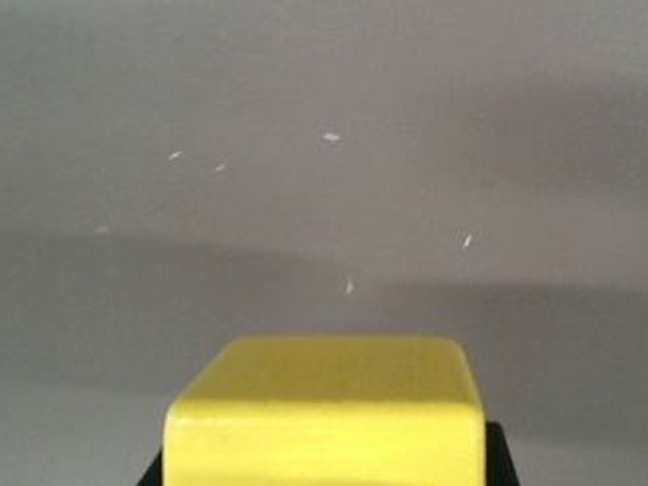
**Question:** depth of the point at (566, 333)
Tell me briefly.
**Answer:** Approximately 22.4 cm.

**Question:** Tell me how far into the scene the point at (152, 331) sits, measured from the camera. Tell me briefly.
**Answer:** 24.9 cm or so.

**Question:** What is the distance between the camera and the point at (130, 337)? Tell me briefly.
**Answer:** I'd say 25.1 cm.

